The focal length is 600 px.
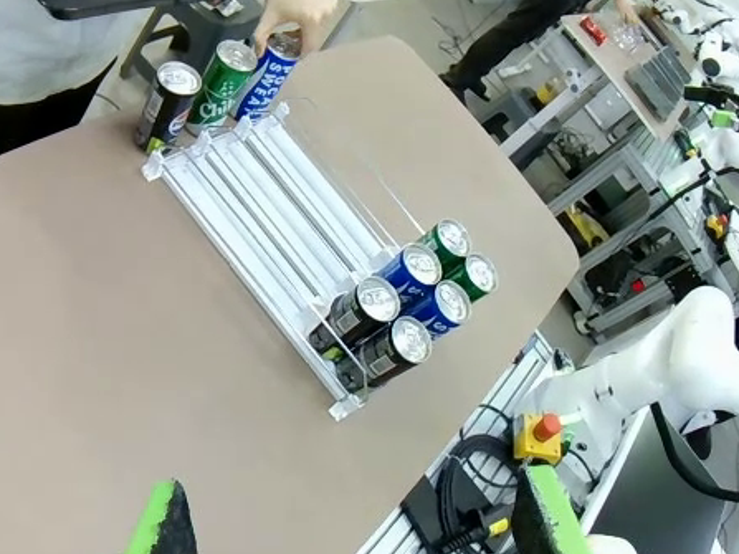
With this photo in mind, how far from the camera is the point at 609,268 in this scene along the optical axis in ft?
8.897

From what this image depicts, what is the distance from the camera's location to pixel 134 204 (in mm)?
651

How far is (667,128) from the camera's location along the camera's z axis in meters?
2.140

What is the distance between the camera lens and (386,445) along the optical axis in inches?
27.32

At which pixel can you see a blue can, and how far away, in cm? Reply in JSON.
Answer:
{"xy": [271, 71], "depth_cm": 74.0}

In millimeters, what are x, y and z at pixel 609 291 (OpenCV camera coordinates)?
(1121, 56, 2648)

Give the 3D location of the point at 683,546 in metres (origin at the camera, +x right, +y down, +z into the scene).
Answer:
(0.683, 0.552, 1.062)

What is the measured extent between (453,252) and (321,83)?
1.368 feet

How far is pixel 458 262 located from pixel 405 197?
247 mm

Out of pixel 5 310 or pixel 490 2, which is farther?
pixel 490 2

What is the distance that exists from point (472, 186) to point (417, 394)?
1.451 feet

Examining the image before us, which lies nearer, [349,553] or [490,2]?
[349,553]

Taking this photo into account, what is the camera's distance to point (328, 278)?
2.464 ft

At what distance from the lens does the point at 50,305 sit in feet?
1.780

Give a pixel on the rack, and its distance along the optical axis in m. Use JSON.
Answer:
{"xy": [278, 200], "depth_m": 0.767}

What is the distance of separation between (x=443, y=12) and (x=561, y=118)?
58.30 inches

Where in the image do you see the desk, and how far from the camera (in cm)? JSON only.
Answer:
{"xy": [30, 329], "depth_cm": 51.9}

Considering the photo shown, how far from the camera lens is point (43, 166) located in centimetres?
60.4

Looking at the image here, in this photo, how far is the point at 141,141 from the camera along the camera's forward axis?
68.3 cm

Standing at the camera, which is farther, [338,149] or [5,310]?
[338,149]
